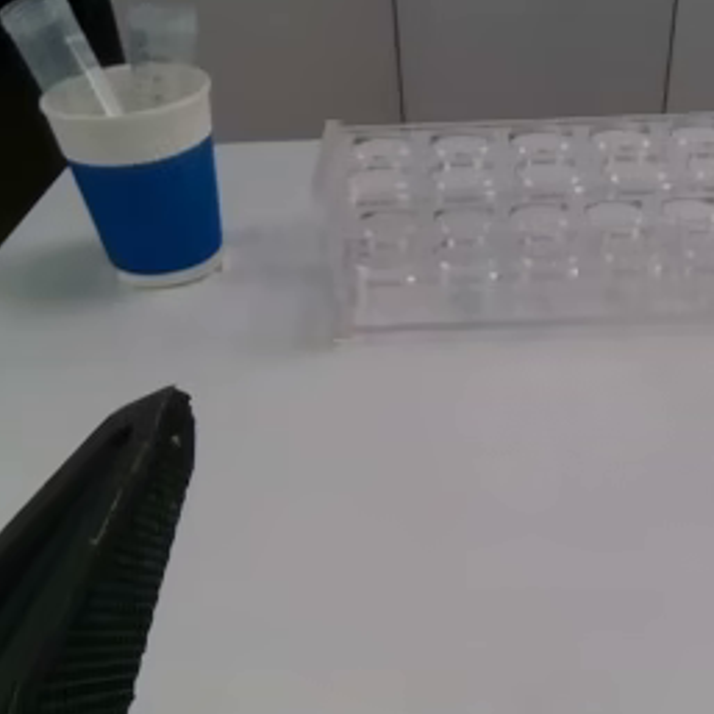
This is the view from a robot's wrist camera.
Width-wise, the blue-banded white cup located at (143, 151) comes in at 6.4 cm.
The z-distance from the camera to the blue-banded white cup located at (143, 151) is 40.6 cm.
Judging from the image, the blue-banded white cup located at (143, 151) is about 10.6 cm long.
